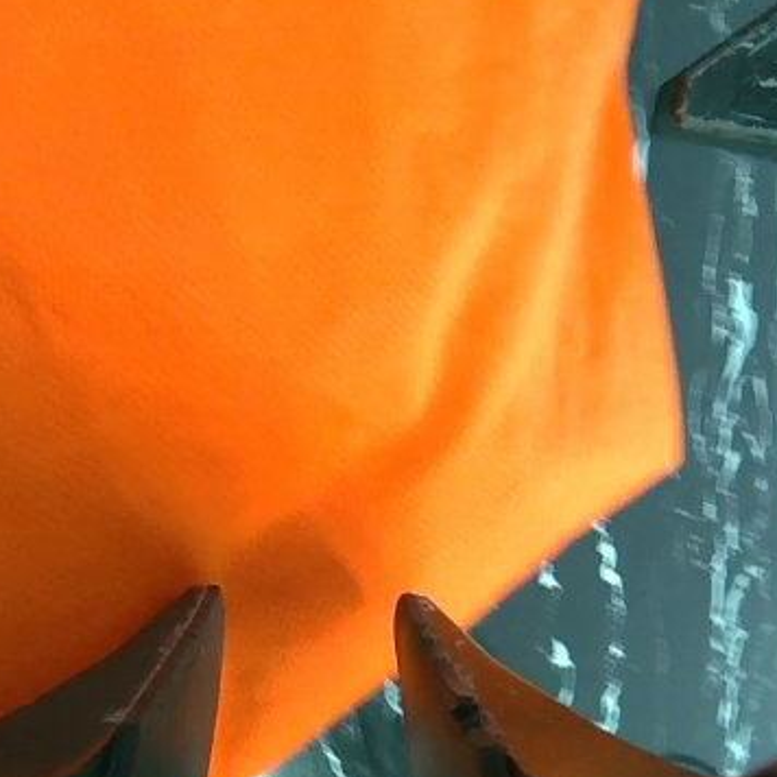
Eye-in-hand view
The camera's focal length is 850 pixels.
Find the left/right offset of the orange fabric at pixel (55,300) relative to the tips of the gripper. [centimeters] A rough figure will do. Left by 4 cm
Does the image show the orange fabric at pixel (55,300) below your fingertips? No
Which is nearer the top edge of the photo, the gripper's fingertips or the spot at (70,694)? The gripper's fingertips
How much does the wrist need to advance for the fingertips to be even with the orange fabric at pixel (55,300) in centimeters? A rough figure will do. 3 cm
